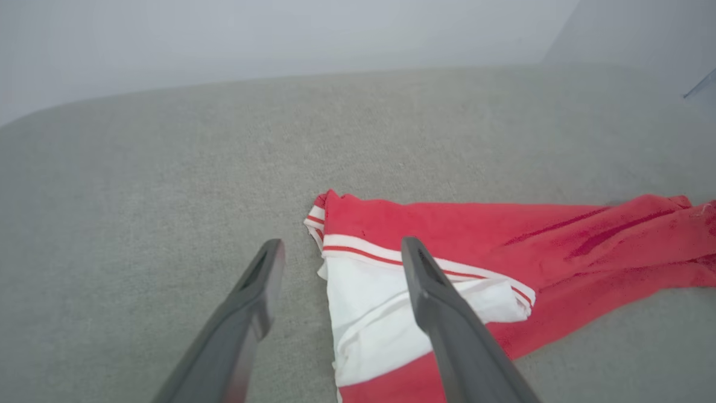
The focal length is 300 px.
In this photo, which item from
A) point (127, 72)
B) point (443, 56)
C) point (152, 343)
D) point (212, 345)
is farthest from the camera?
point (443, 56)

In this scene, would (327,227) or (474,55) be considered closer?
(327,227)

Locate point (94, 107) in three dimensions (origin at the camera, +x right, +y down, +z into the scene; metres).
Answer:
(-0.312, -0.112, 0.336)

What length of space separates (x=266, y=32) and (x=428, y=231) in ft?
1.497

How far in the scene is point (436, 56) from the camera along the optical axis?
2.161 feet

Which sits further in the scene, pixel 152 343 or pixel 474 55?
pixel 474 55

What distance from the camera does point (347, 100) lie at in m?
0.381

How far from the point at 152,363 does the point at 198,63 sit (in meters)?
0.498

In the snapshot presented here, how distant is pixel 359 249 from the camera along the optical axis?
8.96 inches

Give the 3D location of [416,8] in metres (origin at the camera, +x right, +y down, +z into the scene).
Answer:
(0.108, -0.357, 0.563)

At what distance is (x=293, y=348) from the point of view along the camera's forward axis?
0.208 meters

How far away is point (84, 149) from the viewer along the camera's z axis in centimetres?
29.3

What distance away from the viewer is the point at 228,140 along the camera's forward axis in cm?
31.4

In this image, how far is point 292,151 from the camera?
31.3 centimetres

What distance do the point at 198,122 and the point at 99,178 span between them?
11.2 centimetres

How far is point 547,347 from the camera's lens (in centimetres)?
23.8

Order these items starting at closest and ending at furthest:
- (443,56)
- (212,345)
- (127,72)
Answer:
(212,345)
(127,72)
(443,56)

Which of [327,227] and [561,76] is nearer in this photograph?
[327,227]

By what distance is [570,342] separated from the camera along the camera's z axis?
9.60 inches

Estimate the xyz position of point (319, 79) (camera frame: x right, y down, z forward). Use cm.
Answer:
(-5.3, -16.7, 41.6)

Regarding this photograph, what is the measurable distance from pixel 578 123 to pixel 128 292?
1.805 ft

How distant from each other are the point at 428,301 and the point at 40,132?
0.451 meters

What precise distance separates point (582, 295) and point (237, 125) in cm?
37.6
